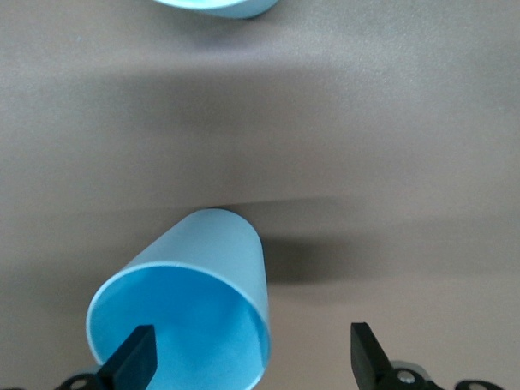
<question>How far must the end effector travel sideways and vertically to aim directly at the light-blue cup located at [194, 285]?</question>
<answer>41 mm left; 4 mm up</answer>
<question>Along the gripper's forward direction, how far do the fingertips have left to the light-blue cup located at [194, 285]?</question>
<answer>Approximately 49 mm</answer>
